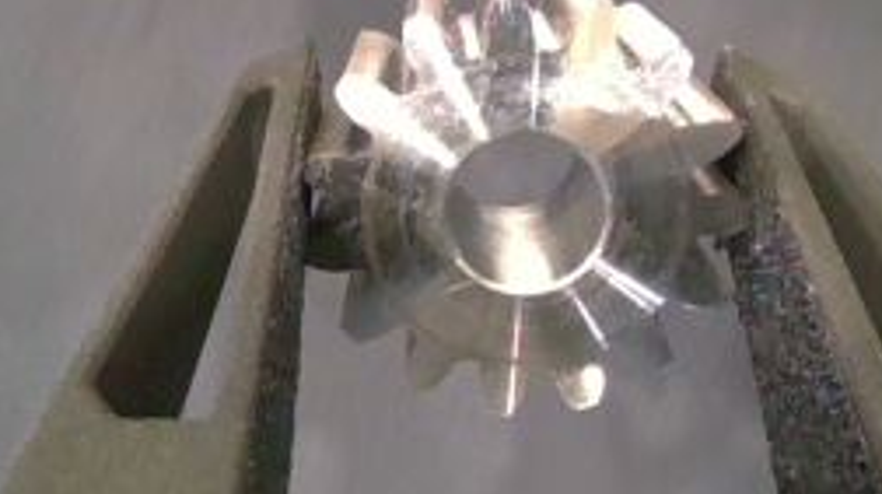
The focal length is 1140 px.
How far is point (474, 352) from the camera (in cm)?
10.8
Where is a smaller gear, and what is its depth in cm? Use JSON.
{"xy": [516, 225], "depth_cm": 11.1}
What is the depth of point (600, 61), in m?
0.105
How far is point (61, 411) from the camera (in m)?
0.075
